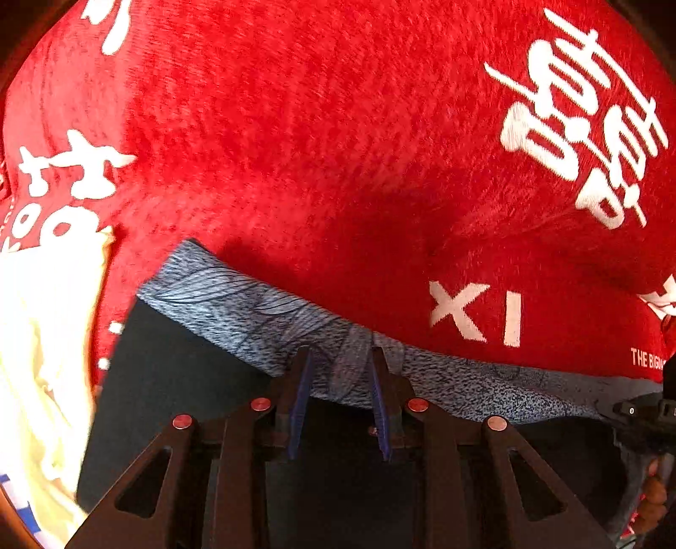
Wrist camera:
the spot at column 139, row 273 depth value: 14.7 centimeters
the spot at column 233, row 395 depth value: 11.7 centimeters
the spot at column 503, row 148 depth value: 13.4 centimeters
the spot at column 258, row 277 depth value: 16.7 centimeters
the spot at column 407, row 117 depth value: 12.9 centimeters
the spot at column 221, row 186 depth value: 18.4 centimeters
